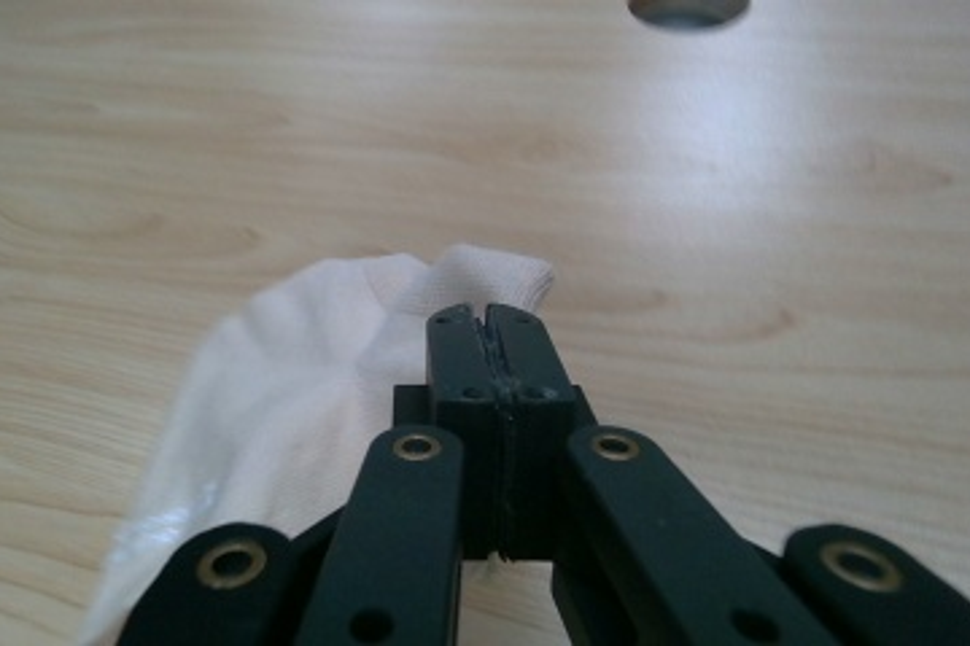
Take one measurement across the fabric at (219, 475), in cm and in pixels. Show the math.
True size ≈ 12.3 cm
Endpoints: (93, 603), (426, 266)
Size in the image = sqrt((426 - 93)^2 + (603 - 266)^2) = 474 px
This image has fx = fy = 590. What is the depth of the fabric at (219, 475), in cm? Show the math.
Depth = focal length * true size / size in the image = 590 * 12.3 / 474 = 15.3 cm
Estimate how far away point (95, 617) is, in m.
0.133
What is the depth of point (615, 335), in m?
0.163
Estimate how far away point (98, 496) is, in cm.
15.6
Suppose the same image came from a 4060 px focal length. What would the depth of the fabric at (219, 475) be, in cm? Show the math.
Depth = focal length * true size / size in the image = 4060 * 12.3 / 474 = 105.4 cm
